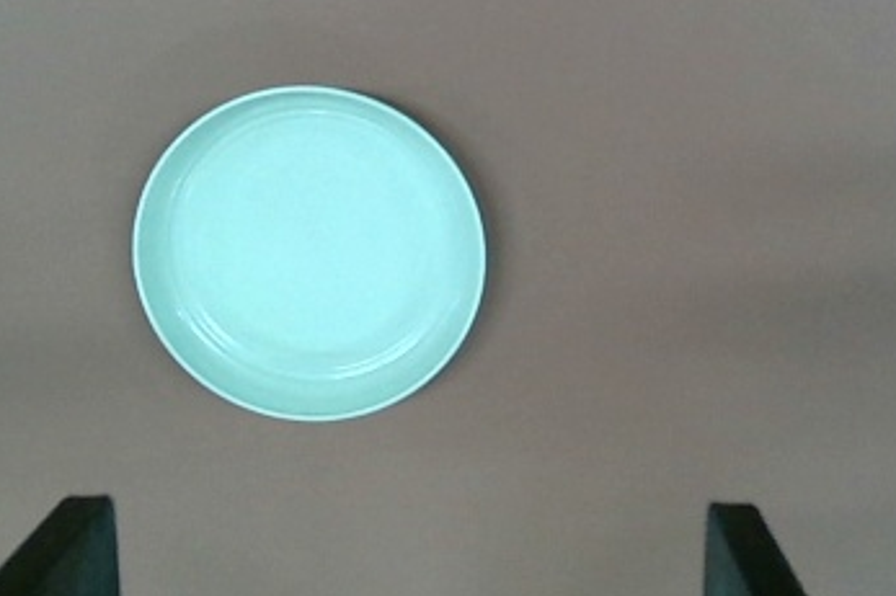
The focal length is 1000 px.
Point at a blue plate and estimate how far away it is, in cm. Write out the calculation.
Location: (311, 241)
Endpoints: (135, 252), (484, 252)
Apparent size = 484 - 135 = 349 px
Physical size ≈ 19.8 cm
Distance from the camera = focal length * physical size / apparent size = 1000 * 19.8 / 349 = 56.7 cm
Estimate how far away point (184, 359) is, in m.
0.578
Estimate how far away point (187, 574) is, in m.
0.637
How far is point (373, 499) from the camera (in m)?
0.625
